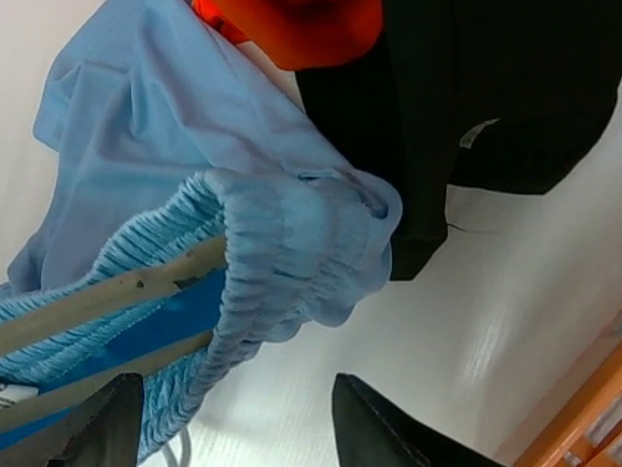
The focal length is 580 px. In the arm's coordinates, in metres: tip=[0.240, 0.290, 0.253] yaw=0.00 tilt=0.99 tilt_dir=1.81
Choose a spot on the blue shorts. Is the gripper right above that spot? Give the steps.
Blue shorts: pixel (148, 161)
Spot straight below the gripper: (370, 369)
Error right in the image: about -0.157 m
Error up in the image: about 0.156 m
Image right, in the arm's axes = (cos(yaw), sin(yaw)) = (cos(0.00), sin(0.00)) = (1.000, 0.000)
Image up, in the arm's axes = (-sin(yaw), cos(yaw)) = (0.000, 1.000)
Move = error right * image right + error up * image up = -0.157 * (1.000, 0.000) + 0.156 * (0.000, 1.000) = (-0.157, 0.156) m
New position = tip + move = (0.240, 0.290) + (-0.157, 0.156) = (0.083, 0.446) m
Length of the move = sqrt((-0.157)^2 + 0.156^2) = 0.221 m
Lined up (within 0.02 m)? 0.221 >= 0.02, so no
